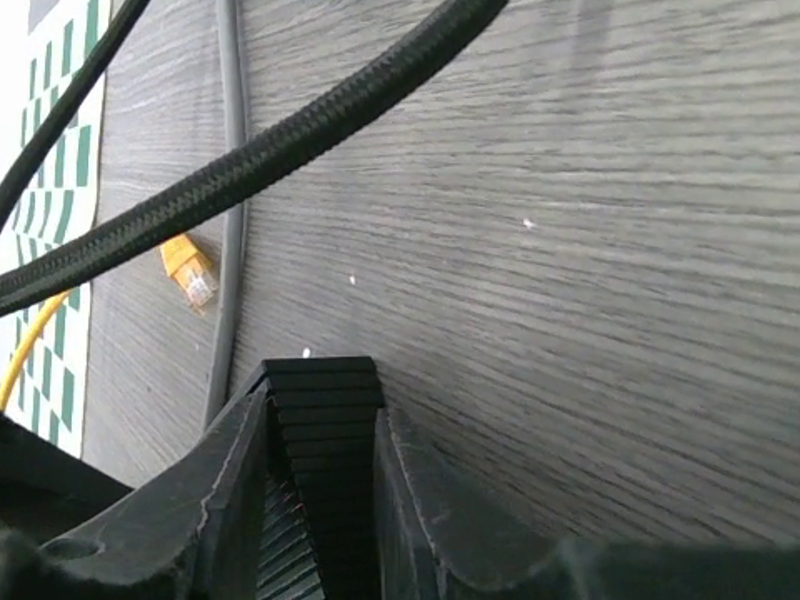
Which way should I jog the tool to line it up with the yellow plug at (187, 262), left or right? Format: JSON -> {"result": "left"}
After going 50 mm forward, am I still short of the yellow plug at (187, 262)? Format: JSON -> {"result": true}
